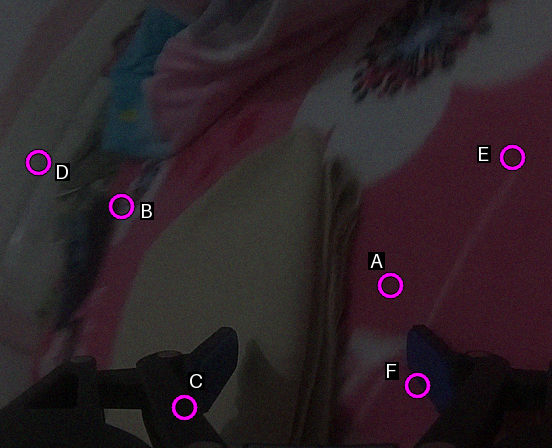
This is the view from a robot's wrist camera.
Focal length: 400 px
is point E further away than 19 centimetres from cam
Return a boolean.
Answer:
False
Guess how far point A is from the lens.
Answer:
16.8 centimetres
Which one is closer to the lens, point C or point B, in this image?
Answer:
Point C
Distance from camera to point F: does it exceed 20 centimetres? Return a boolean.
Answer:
False
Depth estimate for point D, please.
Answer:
117.2 centimetres
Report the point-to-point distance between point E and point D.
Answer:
138.2 centimetres
